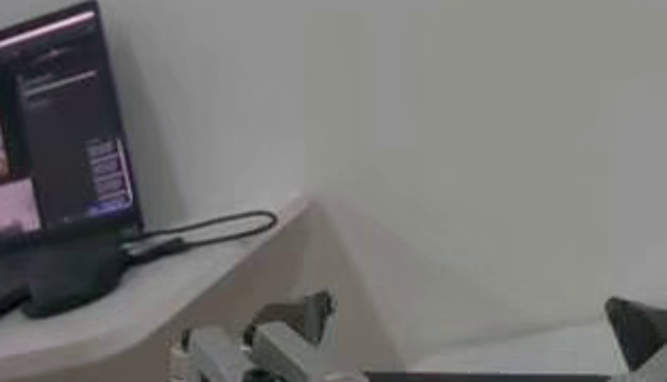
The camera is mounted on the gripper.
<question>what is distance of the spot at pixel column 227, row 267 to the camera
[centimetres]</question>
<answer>58.1cm</answer>
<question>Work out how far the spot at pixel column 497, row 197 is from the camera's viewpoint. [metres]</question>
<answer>0.729m</answer>
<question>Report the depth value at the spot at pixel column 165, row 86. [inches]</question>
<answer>32.0in</answer>
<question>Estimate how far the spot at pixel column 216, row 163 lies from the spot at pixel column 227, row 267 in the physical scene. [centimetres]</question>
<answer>25.3cm</answer>
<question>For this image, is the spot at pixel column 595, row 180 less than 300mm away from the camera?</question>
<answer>no</answer>
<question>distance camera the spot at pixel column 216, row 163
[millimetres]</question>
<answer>812mm</answer>
